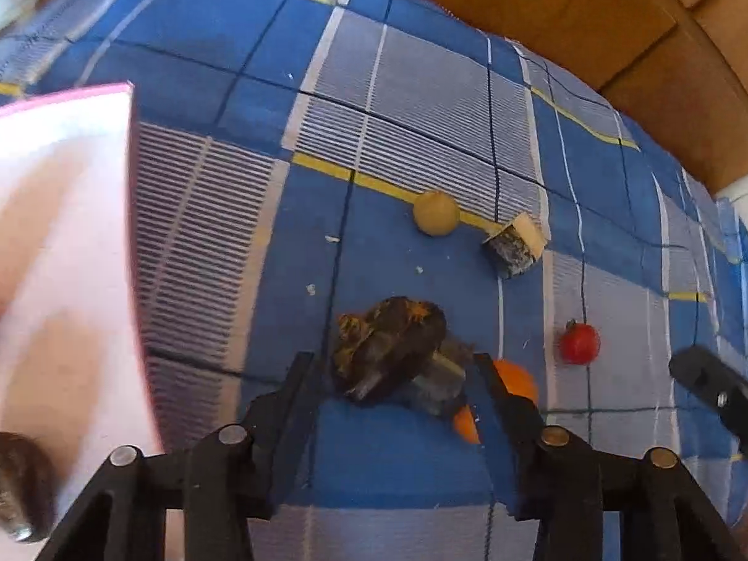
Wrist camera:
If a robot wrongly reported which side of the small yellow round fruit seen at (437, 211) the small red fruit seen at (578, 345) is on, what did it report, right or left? left
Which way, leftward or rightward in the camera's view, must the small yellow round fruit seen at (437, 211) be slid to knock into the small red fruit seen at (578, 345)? rightward
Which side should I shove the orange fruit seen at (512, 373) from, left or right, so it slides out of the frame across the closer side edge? left
